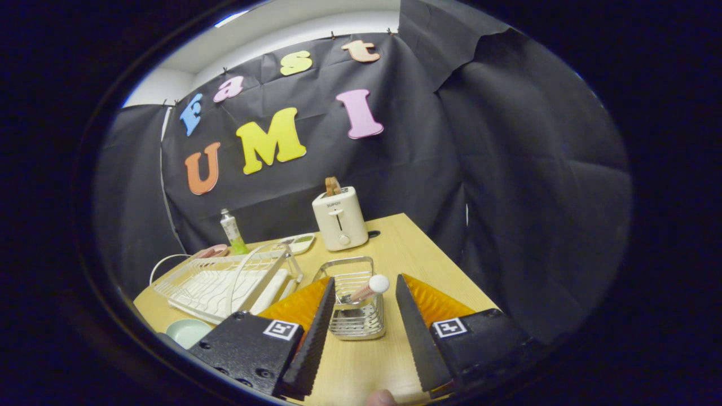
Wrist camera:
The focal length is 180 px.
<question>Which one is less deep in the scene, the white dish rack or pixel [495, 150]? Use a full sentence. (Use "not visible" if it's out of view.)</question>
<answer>Between the white dish rack and pixel [495, 150], the one that comes first in depth is the white dish rack.</answer>
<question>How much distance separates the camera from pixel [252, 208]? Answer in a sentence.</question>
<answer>The distance from the camera to pixel [252, 208] comes out to 74.9 cm.</answer>
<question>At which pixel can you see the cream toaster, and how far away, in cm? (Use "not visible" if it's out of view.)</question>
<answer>[340, 219], 44.7 cm</answer>
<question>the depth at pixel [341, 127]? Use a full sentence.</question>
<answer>As far as I can tell, pixel [341, 127] is 73.9 cm from the camera.</answer>
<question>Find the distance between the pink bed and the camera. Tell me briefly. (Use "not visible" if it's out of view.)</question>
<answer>not visible</answer>
